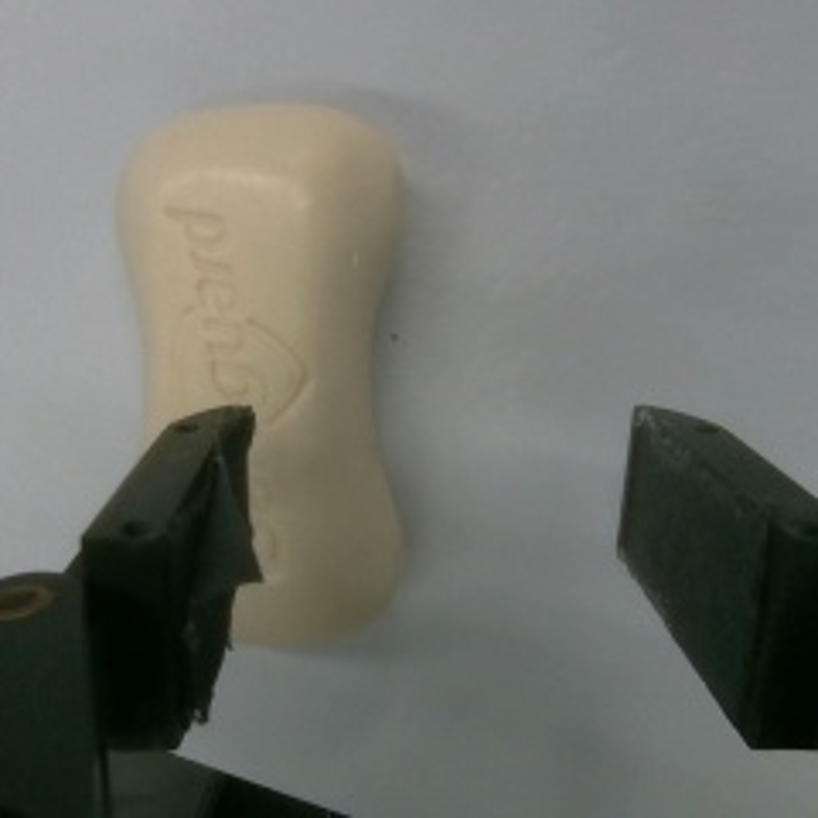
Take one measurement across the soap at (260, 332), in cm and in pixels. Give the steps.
Actual size: about 9.3 cm
Edges: (260, 107), (260, 642)
Size in the image = 642 - 107 = 535 px
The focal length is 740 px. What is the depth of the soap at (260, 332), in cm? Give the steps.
Distance from the camera = focal length * actual size / size in the image = 740 * 9.3 / 535 = 12.9 cm
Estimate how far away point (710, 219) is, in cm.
13.8
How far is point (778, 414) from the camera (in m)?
0.14
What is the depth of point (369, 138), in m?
0.13
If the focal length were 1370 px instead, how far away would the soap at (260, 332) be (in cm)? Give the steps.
Distance from the camera = focal length * actual size / size in the image = 1370 * 9.3 / 535 = 23.8 cm
